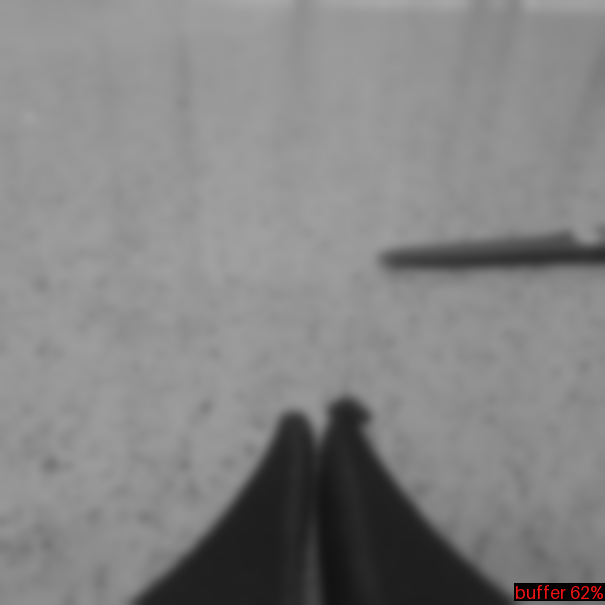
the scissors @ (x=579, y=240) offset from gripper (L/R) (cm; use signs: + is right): +10.0
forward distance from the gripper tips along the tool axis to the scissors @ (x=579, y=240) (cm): 13.4
